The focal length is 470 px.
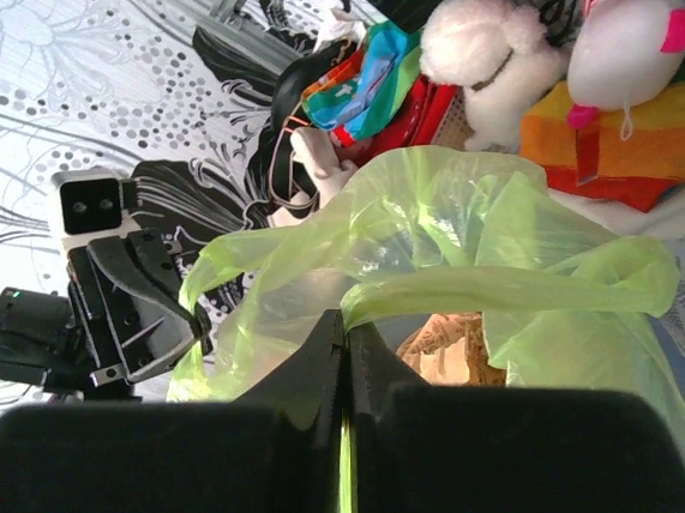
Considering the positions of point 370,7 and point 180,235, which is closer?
point 370,7

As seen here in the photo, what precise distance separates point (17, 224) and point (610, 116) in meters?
0.839

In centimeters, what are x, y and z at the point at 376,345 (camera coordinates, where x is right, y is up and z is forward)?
(0.8, -2.1, 10.8)

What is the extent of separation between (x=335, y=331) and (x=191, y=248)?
80.9cm

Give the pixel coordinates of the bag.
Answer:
(474, 223)

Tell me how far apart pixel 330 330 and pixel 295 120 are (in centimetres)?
71.8

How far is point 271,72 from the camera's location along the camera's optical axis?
3.134ft

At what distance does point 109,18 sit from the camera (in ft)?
2.619

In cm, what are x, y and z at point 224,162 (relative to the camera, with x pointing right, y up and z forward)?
(-22.9, 18.3, 90.7)

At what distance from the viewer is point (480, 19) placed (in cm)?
52.5

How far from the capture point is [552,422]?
0.033m

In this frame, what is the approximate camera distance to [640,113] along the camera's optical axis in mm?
458

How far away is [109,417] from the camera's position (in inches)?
1.33

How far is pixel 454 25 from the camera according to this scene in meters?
0.536

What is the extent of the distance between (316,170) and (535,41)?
0.336m

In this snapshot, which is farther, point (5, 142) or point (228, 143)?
point (228, 143)

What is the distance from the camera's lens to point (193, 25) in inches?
34.32

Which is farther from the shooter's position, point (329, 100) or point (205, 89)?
point (205, 89)
